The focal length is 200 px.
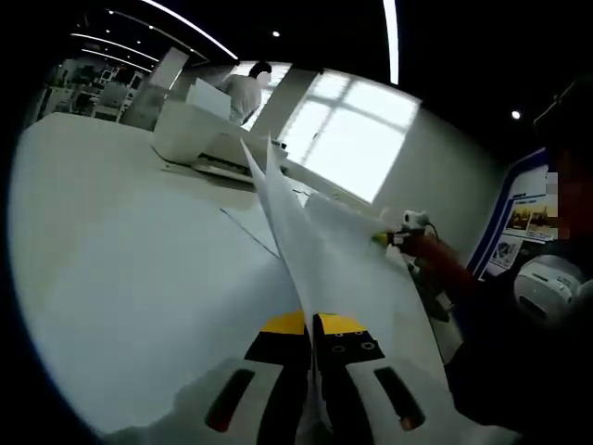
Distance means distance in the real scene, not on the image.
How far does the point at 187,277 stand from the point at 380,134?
2.814 metres

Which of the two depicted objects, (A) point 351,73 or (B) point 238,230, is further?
(A) point 351,73

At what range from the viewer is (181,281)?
0.404 feet

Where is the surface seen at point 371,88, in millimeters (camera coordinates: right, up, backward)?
(944, 2053, -2388)

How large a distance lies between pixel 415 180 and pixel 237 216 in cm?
253.3

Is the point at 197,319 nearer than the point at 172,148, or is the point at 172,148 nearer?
the point at 197,319

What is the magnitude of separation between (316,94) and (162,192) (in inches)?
126.24

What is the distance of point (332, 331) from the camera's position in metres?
0.086

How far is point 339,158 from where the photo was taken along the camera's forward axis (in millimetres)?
2621

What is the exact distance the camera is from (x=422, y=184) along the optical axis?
2233mm

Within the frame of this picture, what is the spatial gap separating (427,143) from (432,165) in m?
0.326

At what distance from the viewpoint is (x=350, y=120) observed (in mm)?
2536

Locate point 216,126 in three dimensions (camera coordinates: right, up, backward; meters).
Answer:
(-0.215, 0.219, -0.373)

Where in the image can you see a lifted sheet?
[338,215]

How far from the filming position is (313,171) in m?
2.749

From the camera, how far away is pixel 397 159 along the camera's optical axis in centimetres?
234.1

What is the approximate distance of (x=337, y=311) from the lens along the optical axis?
0.606 feet

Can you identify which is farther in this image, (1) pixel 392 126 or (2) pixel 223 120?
(1) pixel 392 126
